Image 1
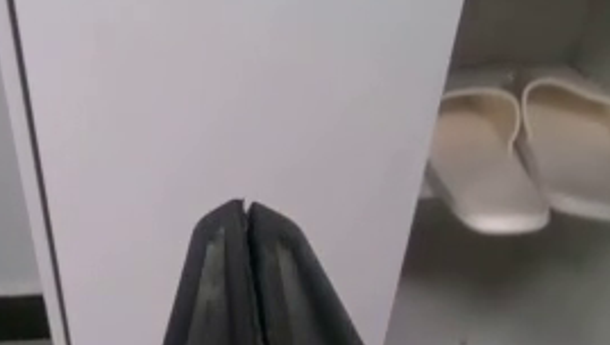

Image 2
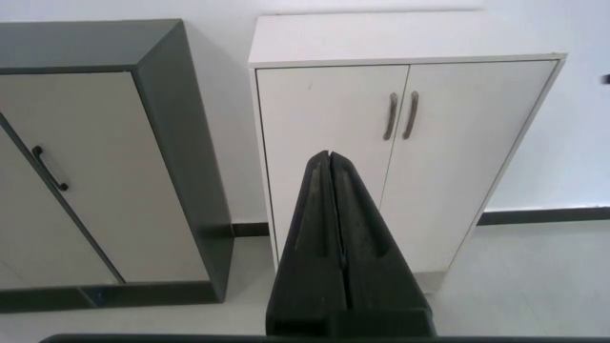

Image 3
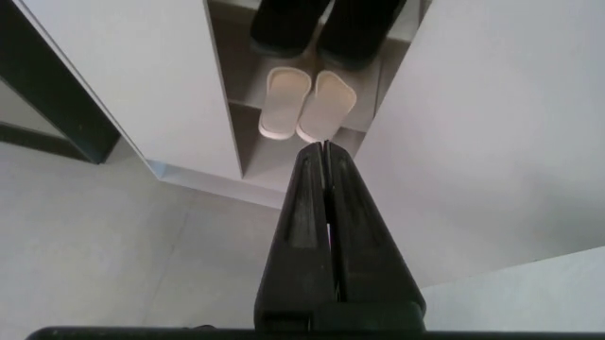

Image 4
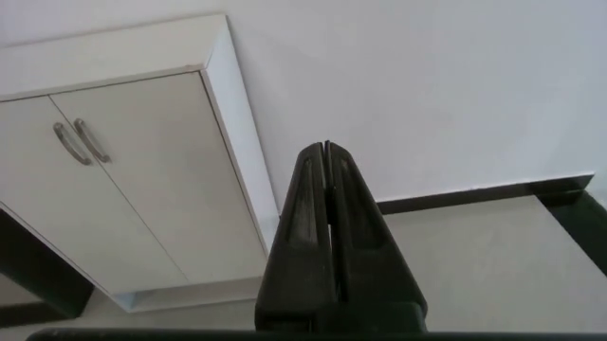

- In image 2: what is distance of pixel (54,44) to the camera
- 0.552 meters
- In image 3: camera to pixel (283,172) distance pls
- 0.785 meters
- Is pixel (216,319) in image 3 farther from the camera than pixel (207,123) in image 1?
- yep
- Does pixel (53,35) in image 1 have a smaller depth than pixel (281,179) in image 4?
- yep
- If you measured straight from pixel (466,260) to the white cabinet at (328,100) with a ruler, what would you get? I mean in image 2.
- 0.852 meters
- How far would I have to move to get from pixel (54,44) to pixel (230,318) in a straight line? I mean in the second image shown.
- 0.793 meters
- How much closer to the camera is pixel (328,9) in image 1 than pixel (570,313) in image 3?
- 0.442 meters
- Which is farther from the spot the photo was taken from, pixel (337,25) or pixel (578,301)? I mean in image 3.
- pixel (578,301)
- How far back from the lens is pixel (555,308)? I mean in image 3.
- 0.856 meters
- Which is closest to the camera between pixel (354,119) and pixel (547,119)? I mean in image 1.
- pixel (354,119)
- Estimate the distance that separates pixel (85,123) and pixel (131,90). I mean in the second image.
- 0.116 meters
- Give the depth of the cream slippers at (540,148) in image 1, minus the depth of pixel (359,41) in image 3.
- 0.197 meters
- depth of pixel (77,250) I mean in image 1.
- 0.469 meters
